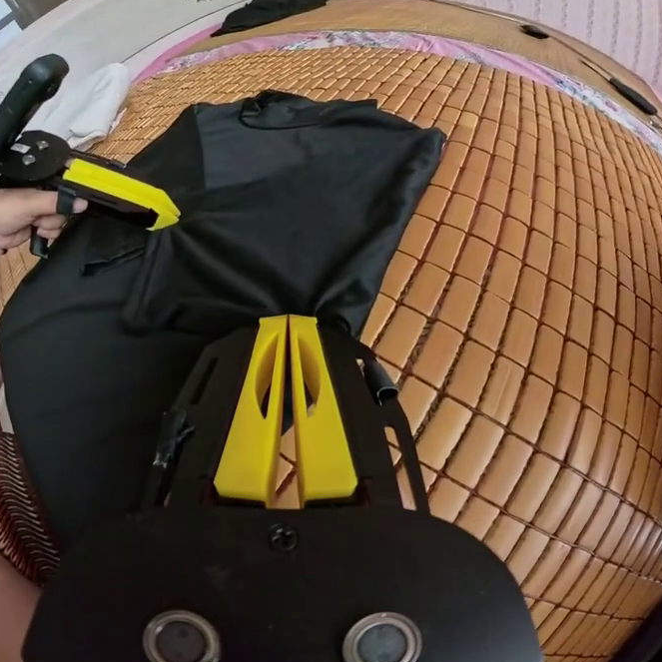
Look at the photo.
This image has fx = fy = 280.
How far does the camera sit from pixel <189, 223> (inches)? 8.7 inches, roughly.
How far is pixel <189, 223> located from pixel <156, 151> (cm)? My estimate is 20.7 centimetres.
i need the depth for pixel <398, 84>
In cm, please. Close to 29.5 centimetres.
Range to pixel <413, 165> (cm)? Looks like 21.5 centimetres.
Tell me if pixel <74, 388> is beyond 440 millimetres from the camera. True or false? False
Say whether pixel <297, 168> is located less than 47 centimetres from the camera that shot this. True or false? True
